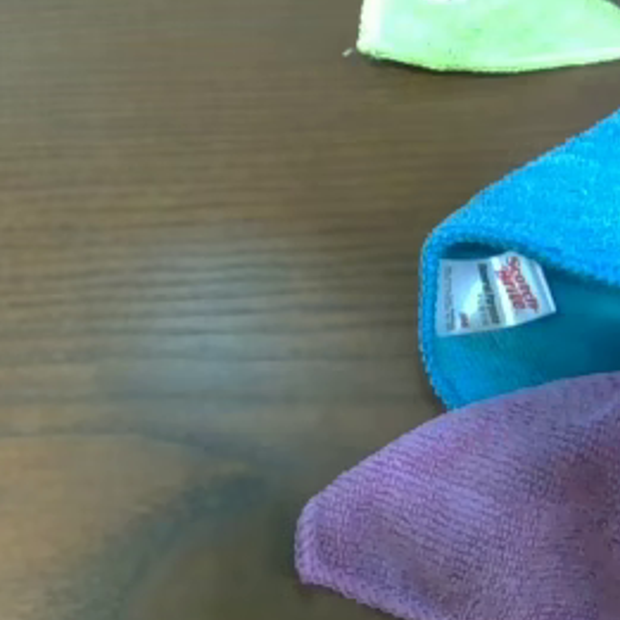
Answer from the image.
The real-world width of the white tag seen at 495,290 is close to 1.9cm.
The camera depth at the white tag seen at 495,290 is 20.2cm.
End to end, the white tag seen at 495,290 spans about 2.8cm.
